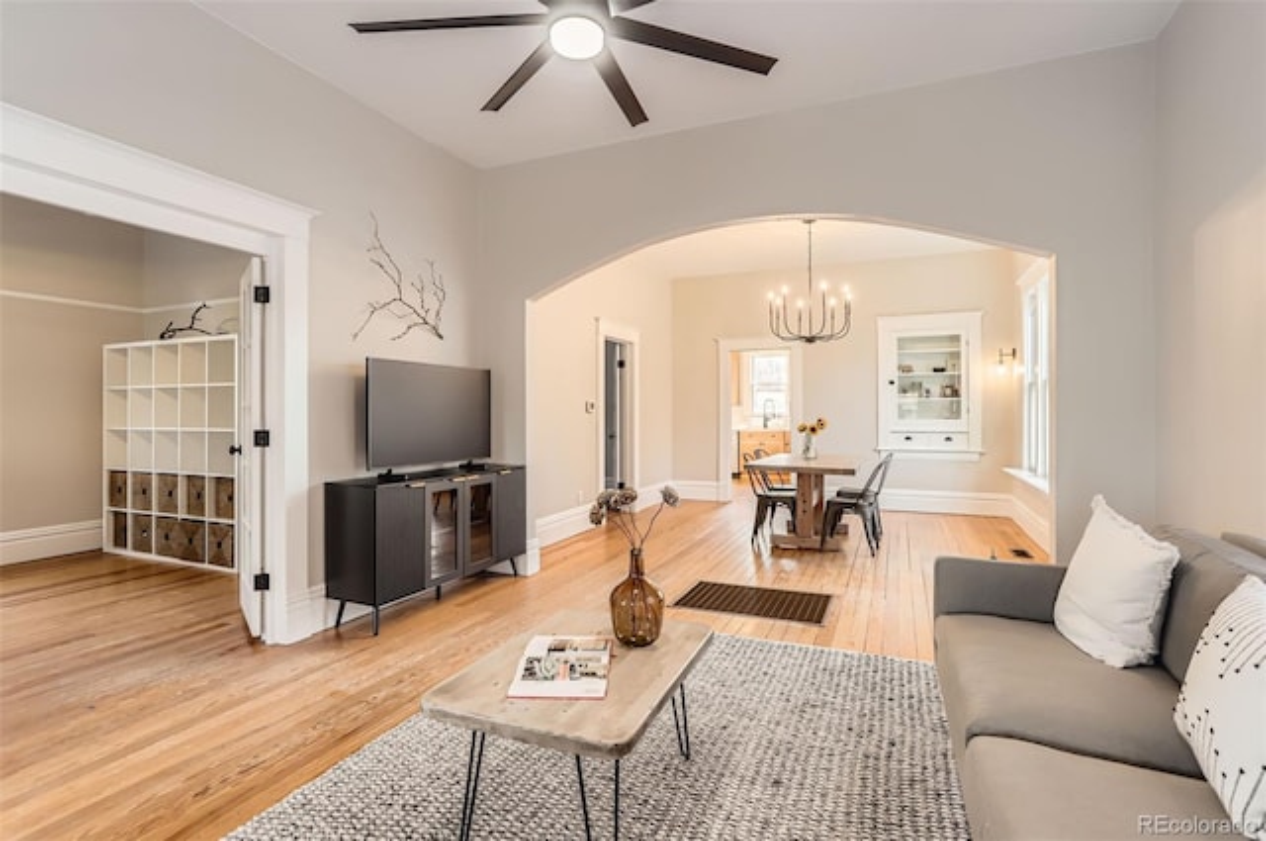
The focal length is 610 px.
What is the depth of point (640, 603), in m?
2.008
